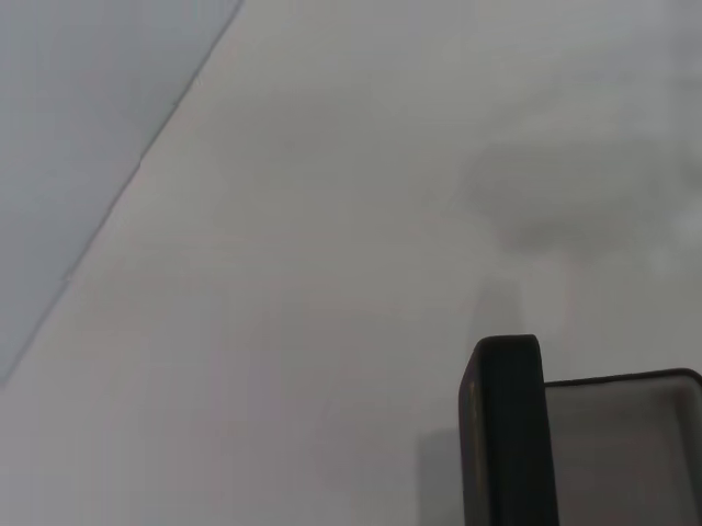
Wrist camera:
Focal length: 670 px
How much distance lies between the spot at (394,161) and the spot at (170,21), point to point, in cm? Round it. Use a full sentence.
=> The straight-line distance between the spot at (394,161) and the spot at (170,21) is 16 cm.
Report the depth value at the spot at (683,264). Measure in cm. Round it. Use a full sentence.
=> Relative to the camera, the spot at (683,264) sits at a depth of 29 cm.
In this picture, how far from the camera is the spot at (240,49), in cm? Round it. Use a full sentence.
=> In this image, the depth of the spot at (240,49) is roughly 44 cm.
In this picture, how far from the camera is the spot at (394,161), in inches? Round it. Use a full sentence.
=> Seen from the camera, the spot at (394,161) lies at a depth of 14 in.
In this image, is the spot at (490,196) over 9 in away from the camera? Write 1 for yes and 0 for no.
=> 1
